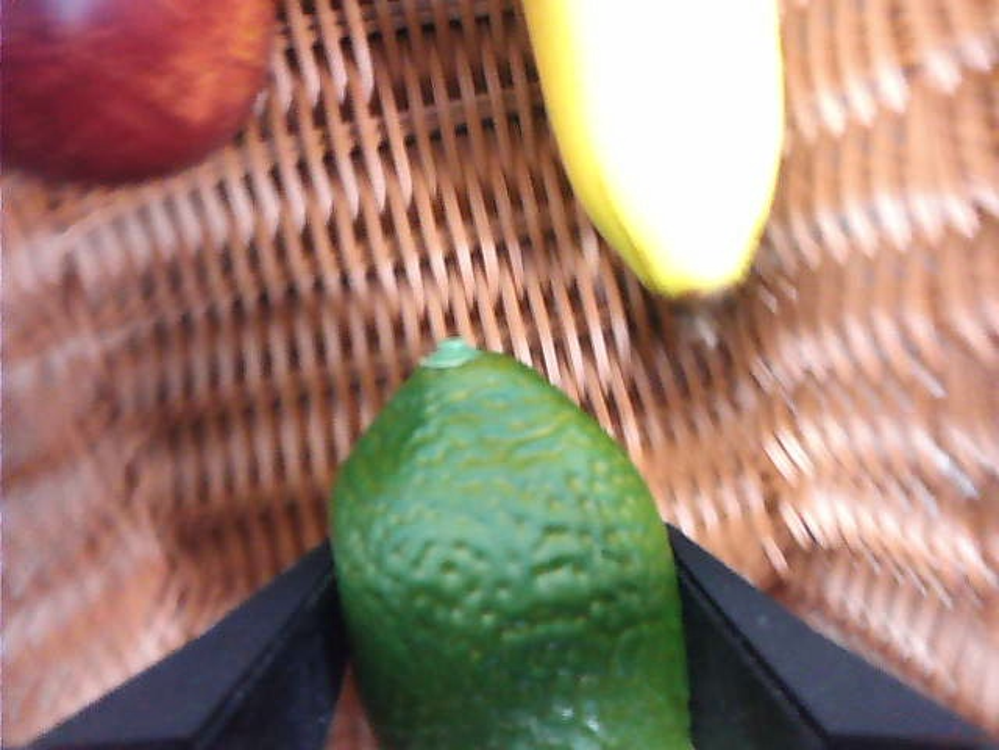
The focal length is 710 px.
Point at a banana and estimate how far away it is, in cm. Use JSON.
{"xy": [664, 135], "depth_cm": 11.8}
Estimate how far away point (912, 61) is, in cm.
11.0
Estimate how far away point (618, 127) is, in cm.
12.0
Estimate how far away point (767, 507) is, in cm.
16.5
